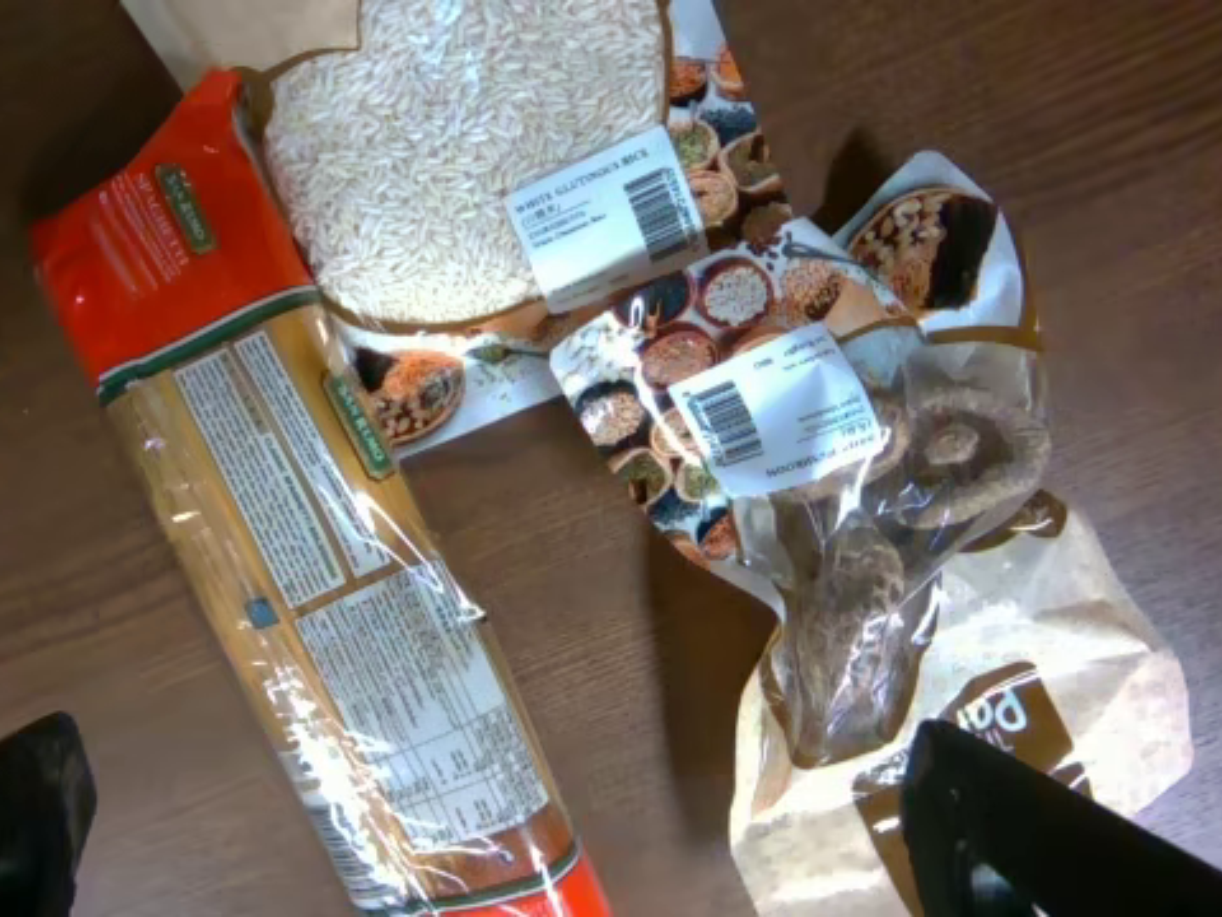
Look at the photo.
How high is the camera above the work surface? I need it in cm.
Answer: 27.3 centimeters
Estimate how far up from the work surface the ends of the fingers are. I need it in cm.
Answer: 18.3 centimeters
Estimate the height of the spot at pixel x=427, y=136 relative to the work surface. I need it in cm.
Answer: 2.9 centimeters
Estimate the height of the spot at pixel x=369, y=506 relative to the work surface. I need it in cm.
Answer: 4.5 centimeters
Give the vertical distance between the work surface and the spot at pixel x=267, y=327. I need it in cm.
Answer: 5.3 centimeters
